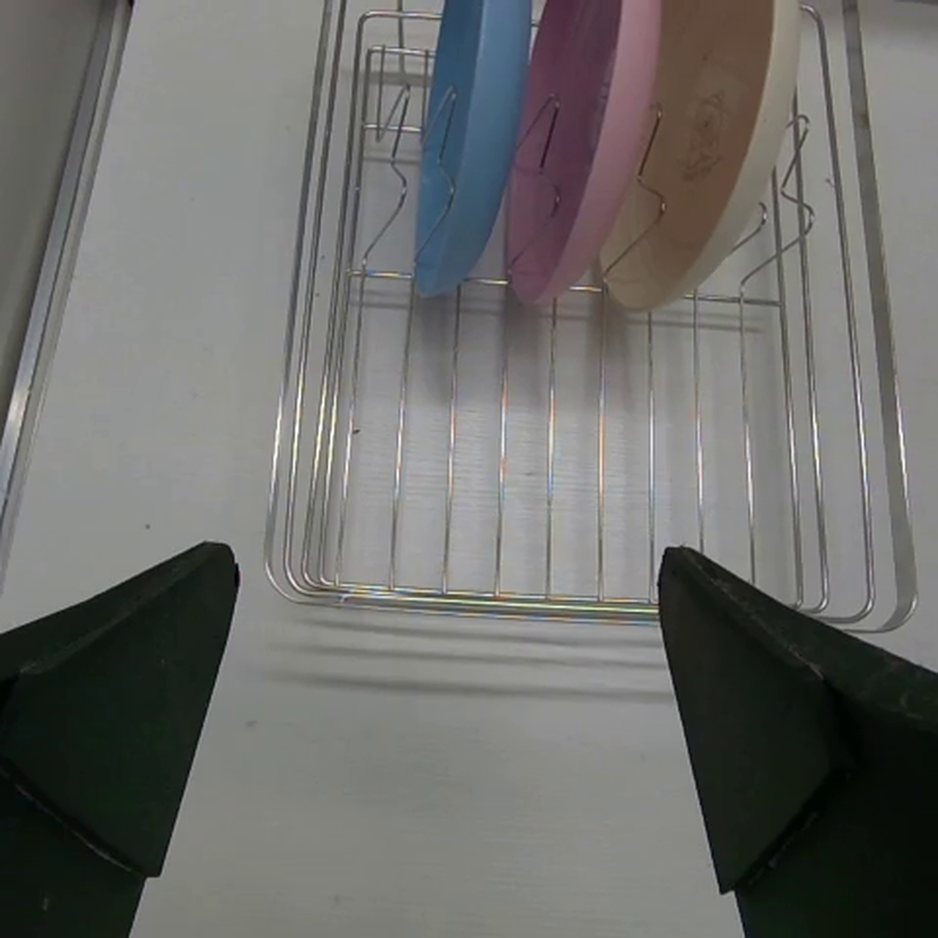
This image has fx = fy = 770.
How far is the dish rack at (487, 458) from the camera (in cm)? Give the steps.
True size ≈ 40.0 cm
Opposite edges: (290, 315), (890, 315)
Apparent size = 890 - 290 = 600 px
Distance = focal length · true size / apparent size = 770 · 40.0 / 600 = 51.3 cm
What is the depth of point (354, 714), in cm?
43.7
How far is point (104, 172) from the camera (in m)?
0.512
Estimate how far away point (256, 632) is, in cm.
44.6
